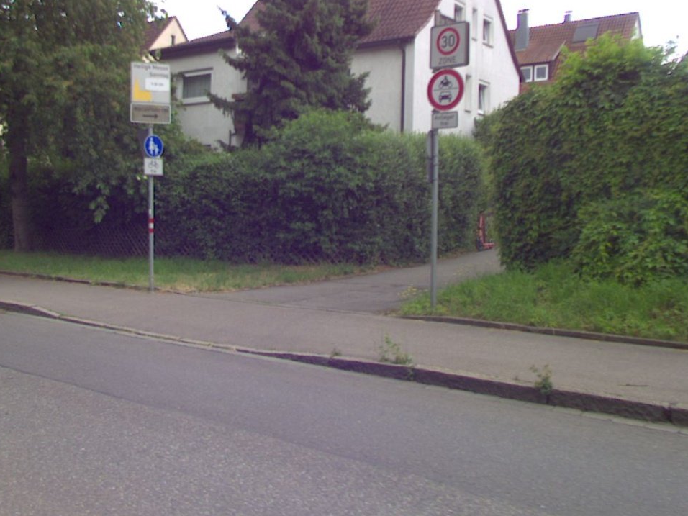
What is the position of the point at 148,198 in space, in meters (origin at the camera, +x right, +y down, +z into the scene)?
(-5.02, -1.47, 17.93)

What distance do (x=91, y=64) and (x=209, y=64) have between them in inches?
447

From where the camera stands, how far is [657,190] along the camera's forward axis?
35.1 ft

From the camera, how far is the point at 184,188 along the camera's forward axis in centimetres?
1712

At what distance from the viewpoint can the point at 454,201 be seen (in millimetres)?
20366

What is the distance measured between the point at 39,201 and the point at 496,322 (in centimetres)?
1623

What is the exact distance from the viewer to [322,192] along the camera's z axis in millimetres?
16103

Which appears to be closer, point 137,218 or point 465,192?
point 137,218

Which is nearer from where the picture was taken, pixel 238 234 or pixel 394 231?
pixel 238 234

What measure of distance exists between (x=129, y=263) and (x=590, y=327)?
37.4 feet

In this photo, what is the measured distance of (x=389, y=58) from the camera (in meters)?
25.2

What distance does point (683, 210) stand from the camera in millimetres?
10236

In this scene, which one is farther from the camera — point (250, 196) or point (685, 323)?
point (250, 196)

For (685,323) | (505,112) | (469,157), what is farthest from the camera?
(469,157)

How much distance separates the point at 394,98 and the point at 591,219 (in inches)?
591

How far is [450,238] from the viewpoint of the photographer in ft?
68.4

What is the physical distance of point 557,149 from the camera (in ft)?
39.4

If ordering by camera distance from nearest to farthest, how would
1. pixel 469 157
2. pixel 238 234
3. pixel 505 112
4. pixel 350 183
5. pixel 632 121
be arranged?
1. pixel 632 121
2. pixel 505 112
3. pixel 350 183
4. pixel 238 234
5. pixel 469 157

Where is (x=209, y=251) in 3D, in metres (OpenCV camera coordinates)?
(-3.22, -0.15, 16.94)

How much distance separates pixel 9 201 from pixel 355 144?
1300cm

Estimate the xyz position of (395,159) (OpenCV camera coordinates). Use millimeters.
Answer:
(1209, -2284, 17207)

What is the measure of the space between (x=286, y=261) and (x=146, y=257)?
4.08 metres

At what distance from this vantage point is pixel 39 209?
68.7 feet
